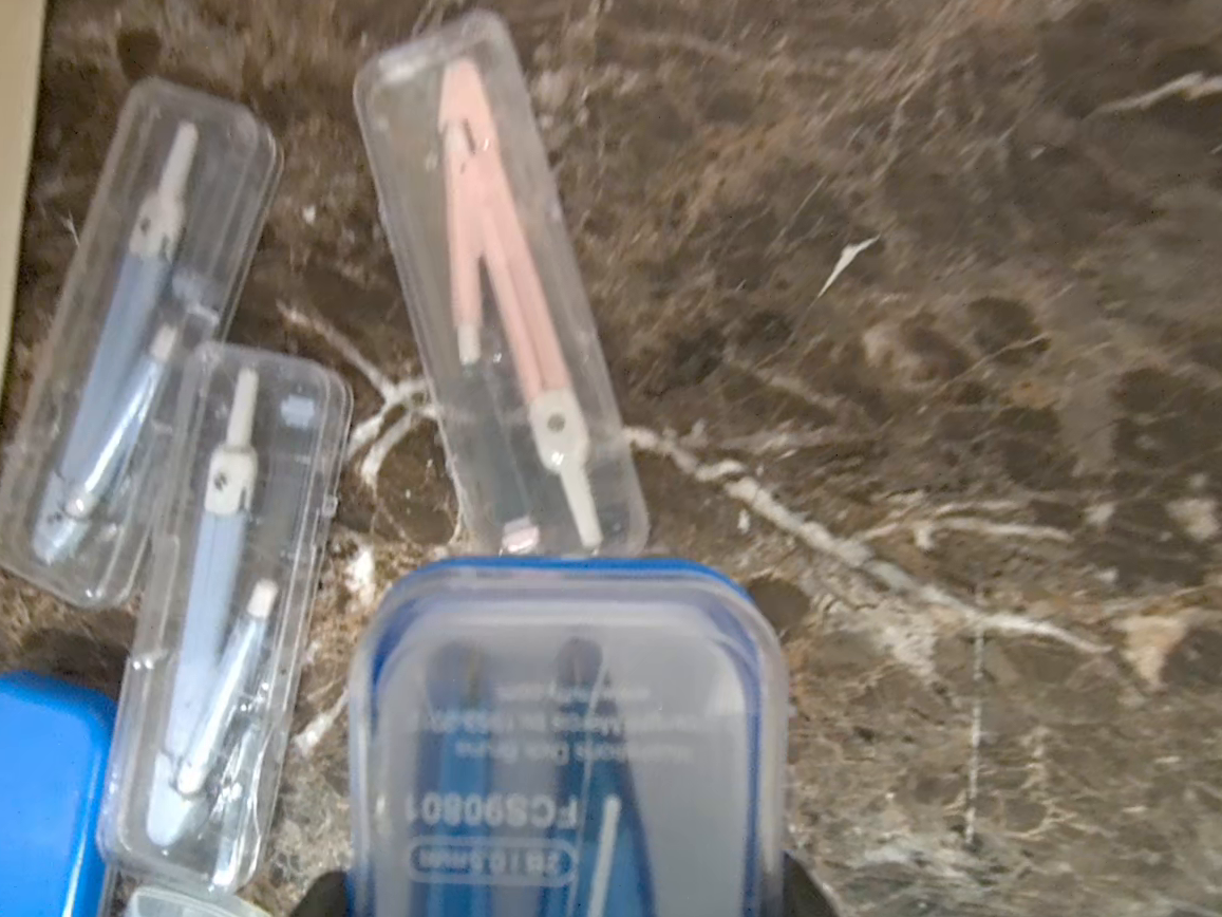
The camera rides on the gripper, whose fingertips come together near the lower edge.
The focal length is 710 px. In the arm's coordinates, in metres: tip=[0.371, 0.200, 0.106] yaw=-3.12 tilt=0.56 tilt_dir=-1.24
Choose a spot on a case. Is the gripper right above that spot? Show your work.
Case: pixel (543, 473)
Going straight down, the gripper lands at: (561, 903)
Gap right in the image ≈ -0.021 m
Gap up in the image ≈ 0.063 m
Image right, in the arm's axes = (cos(yaw), sin(yaw)) = (cos(-3.12), sin(-3.12)) = (-1.000, -0.022)
Image up, in the arm's axes = (-sin(yaw), cos(yaw)) = (0.022, -1.000)
Move = gap right × image right + gap up × image up = -0.021 × (-1.000, -0.022) + 0.063 × (0.022, -1.000) = (0.022, -0.063) m
Goal = tip + move = (0.371, 0.200) + (0.022, -0.063) = (0.393, 0.137) m
Distance to move = √(0.022² + (-0.063)²) = 0.067 m
Lined up (within 0.02 m)? 0.067 ≥ 0.02, so no
